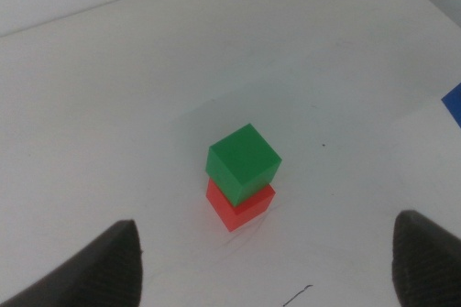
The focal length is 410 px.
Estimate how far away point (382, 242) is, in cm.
47.9
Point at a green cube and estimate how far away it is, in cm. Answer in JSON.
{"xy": [243, 158], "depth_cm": 38.0}
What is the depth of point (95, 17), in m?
0.596
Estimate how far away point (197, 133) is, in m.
0.524
